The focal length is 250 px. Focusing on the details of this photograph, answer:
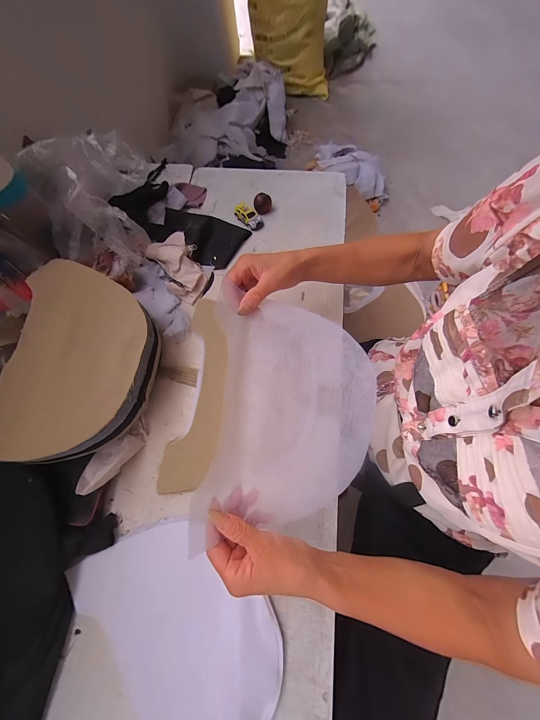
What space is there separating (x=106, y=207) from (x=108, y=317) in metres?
0.175

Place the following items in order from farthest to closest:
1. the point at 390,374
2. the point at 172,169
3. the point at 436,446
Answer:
the point at 172,169
the point at 390,374
the point at 436,446

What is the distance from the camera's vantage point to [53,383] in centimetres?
33.1

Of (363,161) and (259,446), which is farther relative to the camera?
(363,161)

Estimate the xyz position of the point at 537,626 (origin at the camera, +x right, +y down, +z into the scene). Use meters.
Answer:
(0.209, 0.209, 0.196)

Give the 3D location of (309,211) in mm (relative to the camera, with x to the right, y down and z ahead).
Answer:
(81, -306, 517)

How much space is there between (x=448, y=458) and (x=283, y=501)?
0.579 ft

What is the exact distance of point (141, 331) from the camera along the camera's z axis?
1.169ft

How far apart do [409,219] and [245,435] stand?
118.9 centimetres

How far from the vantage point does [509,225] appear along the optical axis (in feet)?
0.700

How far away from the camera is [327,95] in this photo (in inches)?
51.98

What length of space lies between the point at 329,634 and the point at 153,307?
52.1 cm

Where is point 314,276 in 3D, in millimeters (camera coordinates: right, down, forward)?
(63, -118, 357)

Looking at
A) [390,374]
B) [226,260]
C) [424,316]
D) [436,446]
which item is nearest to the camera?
[436,446]

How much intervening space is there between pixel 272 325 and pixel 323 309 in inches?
6.67

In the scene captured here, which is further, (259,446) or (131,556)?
(131,556)

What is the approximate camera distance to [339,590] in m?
0.235

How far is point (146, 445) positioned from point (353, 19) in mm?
2281

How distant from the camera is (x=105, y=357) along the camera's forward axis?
345mm

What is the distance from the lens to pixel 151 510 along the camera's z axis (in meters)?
0.351

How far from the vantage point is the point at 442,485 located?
0.255m

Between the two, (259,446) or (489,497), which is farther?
(259,446)

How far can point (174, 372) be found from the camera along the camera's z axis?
0.412m
